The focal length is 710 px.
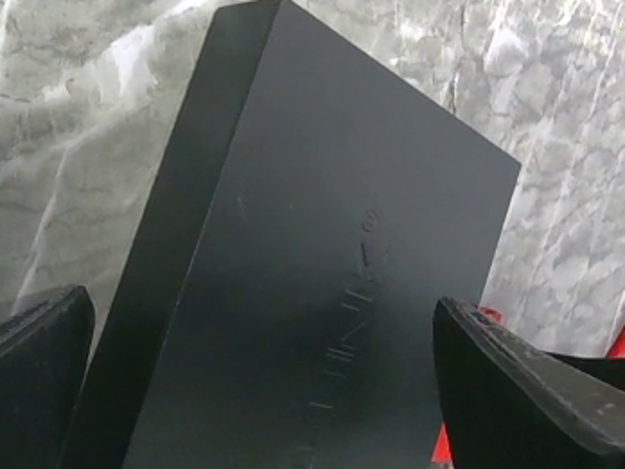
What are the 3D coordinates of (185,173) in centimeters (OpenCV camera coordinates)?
(-2.7, -1.3, 14.8)

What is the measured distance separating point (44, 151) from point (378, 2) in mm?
103

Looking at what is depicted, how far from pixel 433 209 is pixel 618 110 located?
0.155 m

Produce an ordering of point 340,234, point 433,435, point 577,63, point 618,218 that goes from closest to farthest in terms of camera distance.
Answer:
point 340,234 < point 433,435 < point 577,63 < point 618,218

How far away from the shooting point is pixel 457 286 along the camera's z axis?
0.194 meters

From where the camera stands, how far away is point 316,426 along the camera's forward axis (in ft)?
0.544

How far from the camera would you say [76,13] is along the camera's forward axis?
0.142m

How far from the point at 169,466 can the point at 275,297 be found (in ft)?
0.132

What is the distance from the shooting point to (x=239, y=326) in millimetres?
146

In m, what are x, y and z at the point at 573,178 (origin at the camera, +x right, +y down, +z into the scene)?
(0.102, -0.022, 0.279)

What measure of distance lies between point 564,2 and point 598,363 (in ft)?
0.437

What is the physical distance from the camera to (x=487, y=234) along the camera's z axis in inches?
7.84

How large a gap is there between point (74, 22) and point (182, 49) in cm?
2.6

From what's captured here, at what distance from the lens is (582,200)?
285mm

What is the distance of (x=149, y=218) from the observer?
0.504 feet

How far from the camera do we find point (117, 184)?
0.153 meters

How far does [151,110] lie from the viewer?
0.513 ft

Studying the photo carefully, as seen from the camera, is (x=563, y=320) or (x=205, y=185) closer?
(x=205, y=185)

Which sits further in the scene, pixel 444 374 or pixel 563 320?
pixel 563 320

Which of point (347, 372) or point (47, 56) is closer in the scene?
point (47, 56)

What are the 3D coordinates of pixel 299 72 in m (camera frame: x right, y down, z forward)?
(-0.003, -0.034, 0.148)

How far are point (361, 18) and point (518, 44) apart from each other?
7.5 centimetres

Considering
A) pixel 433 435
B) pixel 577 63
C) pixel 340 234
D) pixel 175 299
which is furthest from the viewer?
pixel 577 63
